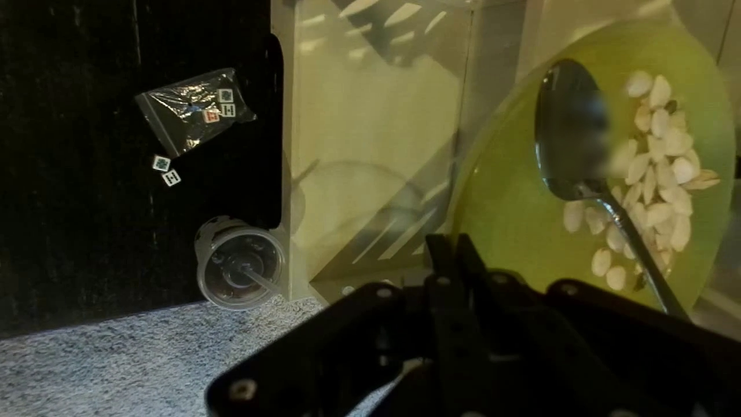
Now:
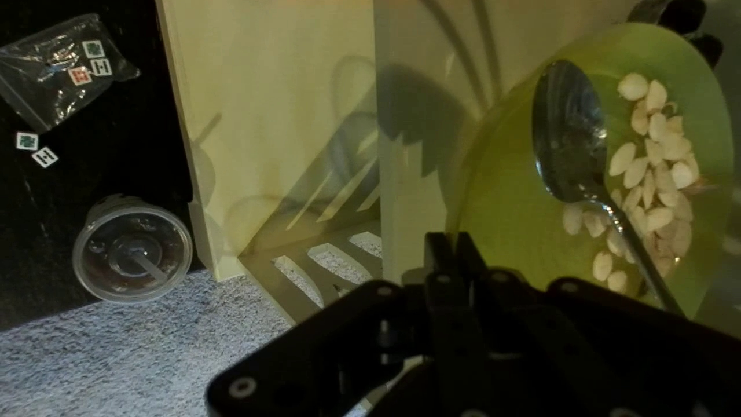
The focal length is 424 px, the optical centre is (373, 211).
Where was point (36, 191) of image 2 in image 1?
[156, 205]
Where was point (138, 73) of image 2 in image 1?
[254, 117]
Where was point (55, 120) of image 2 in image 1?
[184, 148]
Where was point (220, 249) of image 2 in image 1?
[297, 273]
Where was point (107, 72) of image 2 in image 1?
[232, 114]
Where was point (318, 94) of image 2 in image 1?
[397, 151]
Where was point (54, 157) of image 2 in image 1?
[178, 179]
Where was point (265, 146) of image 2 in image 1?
[348, 190]
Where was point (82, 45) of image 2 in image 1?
[218, 92]
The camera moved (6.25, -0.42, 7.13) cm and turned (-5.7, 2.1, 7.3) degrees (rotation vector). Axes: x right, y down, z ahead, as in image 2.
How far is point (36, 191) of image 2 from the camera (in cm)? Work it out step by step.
In image 1: (156, 205)
Lens distortion: small
Corrected for the turn = (156, 205) rotated by (5.7, -2.1, -7.3) degrees = (134, 192)
Shift in x = 134 - 36 = 98 px
Pixels from centre = 134 - 373 = -239 px
Depth = (focal length × move right - pixels from centre × move ahead) / shift = (424 × 6.25 - (-239) × 7.13) / 98 = (2650 - (-1704.07)) / 98 = 4354.07 / 98 = 44.4 cm
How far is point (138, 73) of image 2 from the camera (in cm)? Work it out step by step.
In image 1: (254, 117)
Lens distortion: small
Corrected for the turn = (254, 117) rotated by (5.7, -2.1, -7.3) degrees = (220, 88)
Shift in x = 220 - 138 = 82 px
Pixels from centre = 220 - 373 = -153 px
Depth = (focal length × move right - pixels from centre × move ahead) / shift = (424 × 6.25 - (-153) × 7.13) / 82 = (2650 - (-1090.89)) / 82 = 3740.89 / 82 = 45.6 cm
